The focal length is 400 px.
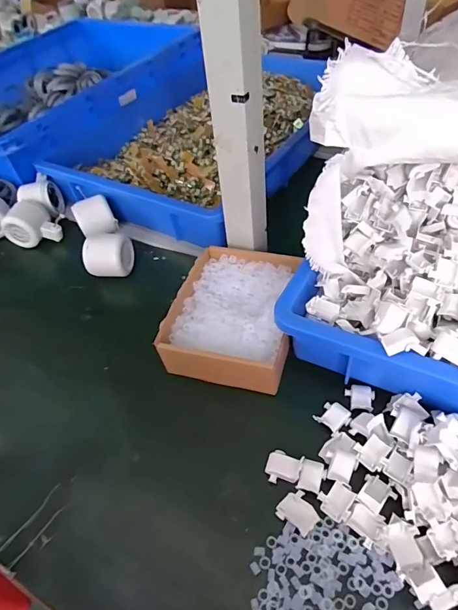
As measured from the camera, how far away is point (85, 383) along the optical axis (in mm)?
464

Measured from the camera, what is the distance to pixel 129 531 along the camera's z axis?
1.159 ft

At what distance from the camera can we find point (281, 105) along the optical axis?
78.0 cm

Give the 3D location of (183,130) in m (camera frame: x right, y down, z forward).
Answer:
(-0.081, -0.319, 0.763)

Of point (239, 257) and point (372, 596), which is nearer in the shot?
point (372, 596)

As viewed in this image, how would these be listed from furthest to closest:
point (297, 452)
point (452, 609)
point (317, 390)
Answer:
point (317, 390)
point (297, 452)
point (452, 609)

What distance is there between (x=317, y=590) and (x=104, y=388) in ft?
0.962

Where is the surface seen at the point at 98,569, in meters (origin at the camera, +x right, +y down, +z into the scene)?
(-0.109, 0.223, 0.333)

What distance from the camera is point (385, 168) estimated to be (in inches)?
16.07

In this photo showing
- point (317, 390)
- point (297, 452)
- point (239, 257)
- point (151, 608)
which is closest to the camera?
point (151, 608)

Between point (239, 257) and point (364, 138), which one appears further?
point (239, 257)

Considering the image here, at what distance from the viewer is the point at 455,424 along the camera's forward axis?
0.330m

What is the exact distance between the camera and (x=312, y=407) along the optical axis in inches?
16.11

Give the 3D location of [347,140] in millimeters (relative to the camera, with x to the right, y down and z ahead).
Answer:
(107, -147, 364)

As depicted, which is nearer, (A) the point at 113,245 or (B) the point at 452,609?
(B) the point at 452,609

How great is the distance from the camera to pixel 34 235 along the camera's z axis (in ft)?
2.127

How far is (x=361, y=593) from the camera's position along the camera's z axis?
293 millimetres

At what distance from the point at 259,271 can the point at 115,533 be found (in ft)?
1.048

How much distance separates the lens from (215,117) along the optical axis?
42.0 centimetres

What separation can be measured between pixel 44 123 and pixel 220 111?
0.438 meters

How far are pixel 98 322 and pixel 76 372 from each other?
0.085m

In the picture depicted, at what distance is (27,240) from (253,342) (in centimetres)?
42.2

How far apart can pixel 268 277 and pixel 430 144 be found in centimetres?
23.2
